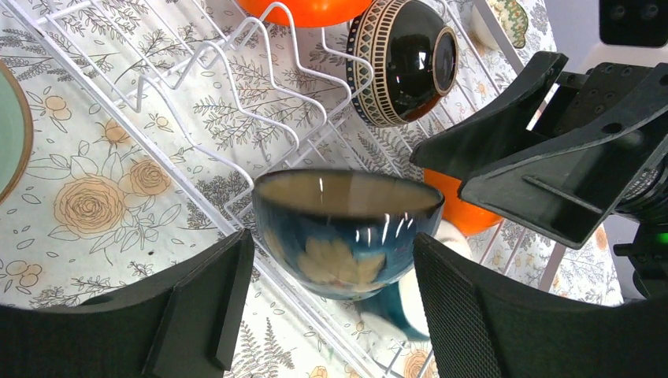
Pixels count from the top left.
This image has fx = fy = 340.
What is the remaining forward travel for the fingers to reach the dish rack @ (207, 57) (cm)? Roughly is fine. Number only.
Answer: 19
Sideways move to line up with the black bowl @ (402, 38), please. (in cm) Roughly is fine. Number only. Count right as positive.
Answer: 5
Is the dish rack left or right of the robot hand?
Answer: left
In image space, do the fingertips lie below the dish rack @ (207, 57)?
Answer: yes
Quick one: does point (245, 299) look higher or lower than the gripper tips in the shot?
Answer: lower
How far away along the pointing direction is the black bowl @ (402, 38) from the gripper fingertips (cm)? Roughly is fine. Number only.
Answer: 17
